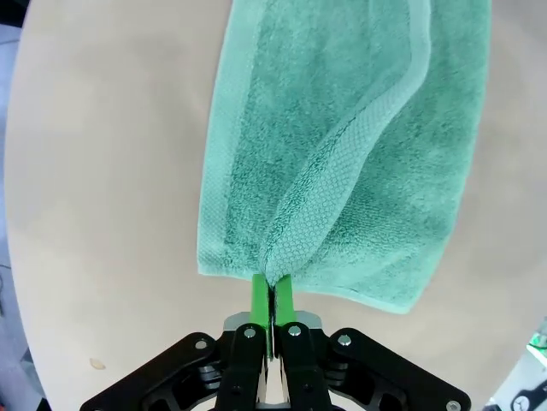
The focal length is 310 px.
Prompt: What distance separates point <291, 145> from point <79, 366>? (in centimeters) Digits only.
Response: 31.6

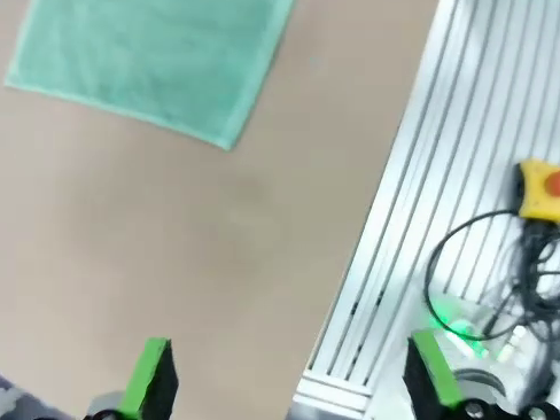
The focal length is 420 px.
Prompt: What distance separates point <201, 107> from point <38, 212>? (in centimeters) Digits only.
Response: 24.8

